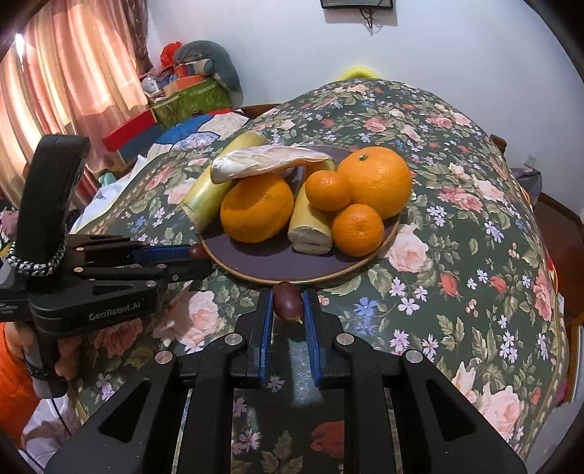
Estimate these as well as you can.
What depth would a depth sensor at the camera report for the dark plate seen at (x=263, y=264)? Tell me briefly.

The dark plate seen at (x=263, y=264) has a depth from the camera of 17.5 centimetres.

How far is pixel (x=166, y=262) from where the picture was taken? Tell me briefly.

In camera coordinates, pixel (x=166, y=262) has a depth of 15.0 centimetres.

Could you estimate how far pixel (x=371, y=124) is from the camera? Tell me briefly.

Measured from the camera, pixel (x=371, y=124) is 34.1 centimetres away.

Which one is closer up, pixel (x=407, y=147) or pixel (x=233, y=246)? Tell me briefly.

Of pixel (x=407, y=147) and pixel (x=233, y=246), the lower depth value goes to pixel (x=233, y=246).

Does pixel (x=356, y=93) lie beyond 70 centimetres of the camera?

no

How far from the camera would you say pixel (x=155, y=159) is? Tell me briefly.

The estimated depth of pixel (x=155, y=159) from the camera is 40.1 centimetres.

